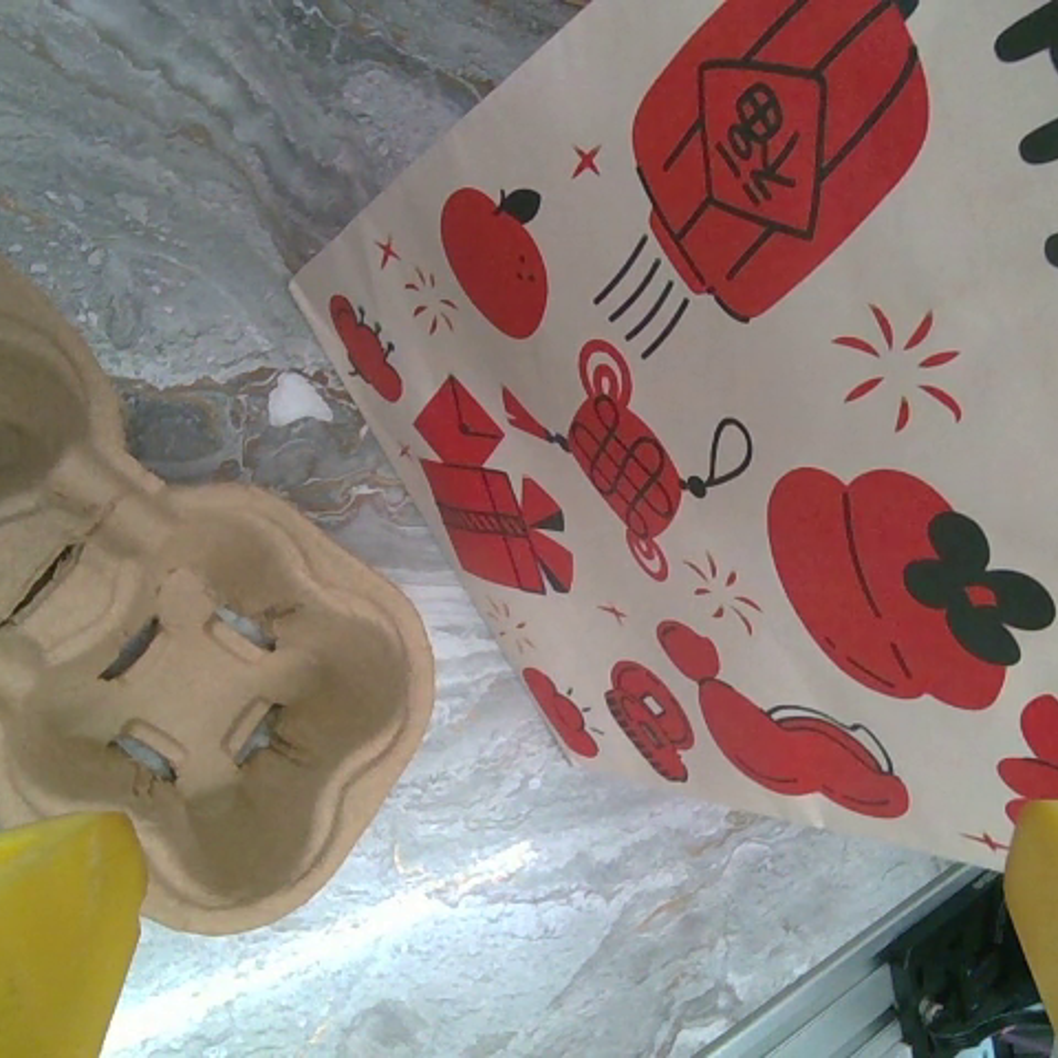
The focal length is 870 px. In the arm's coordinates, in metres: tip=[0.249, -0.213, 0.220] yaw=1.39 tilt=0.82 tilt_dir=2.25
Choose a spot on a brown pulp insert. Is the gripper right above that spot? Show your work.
Brown pulp insert: pixel (157, 651)
Where the gripper would land: (185, 728)
Error right in the picture ≈ -0.008 m
Error up in the picture ≈ 0.023 m
Picture right, in the arm's axes = (cos(yaw), sin(yaw)) = (cos(1.39), sin(1.39)) = (0.180, 0.984)
Picture up, in the arm's axes = (-sin(yaw), cos(yaw)) = (-0.984, 0.180)
Move = error right * picture right + error up * picture up = -0.008 * (0.180, 0.984) + 0.023 * (-0.984, 0.180) = (-0.024, -0.004) m
Target = tip + move = (0.249, -0.213) + (-0.024, -0.004) = (0.225, -0.217) m
Length of the move = sqrt((-0.024)^2 + (-0.004)^2) = 0.024 m
Lined up (within 0.02 m)? 0.024 >= 0.02, so no
